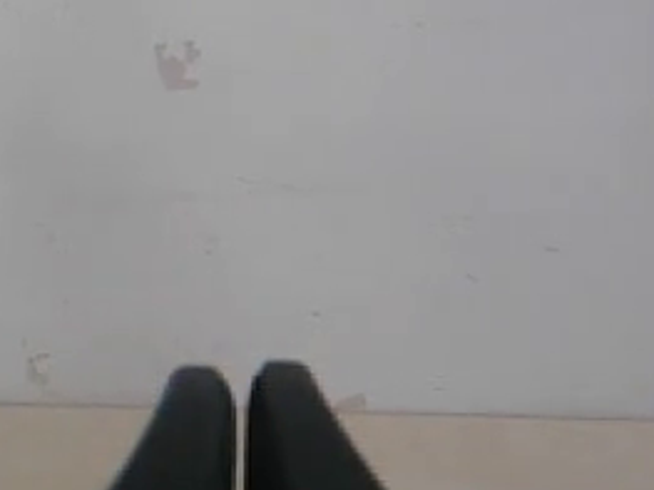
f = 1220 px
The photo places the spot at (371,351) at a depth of 0.75 m.
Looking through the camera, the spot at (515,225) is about 0.70 m away.
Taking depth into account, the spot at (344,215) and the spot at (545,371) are 0.15 m apart.
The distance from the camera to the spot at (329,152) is 0.69 m.
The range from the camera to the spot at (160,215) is 0.73 m.
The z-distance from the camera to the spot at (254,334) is 0.76 m.
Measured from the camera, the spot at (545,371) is 0.74 m away.
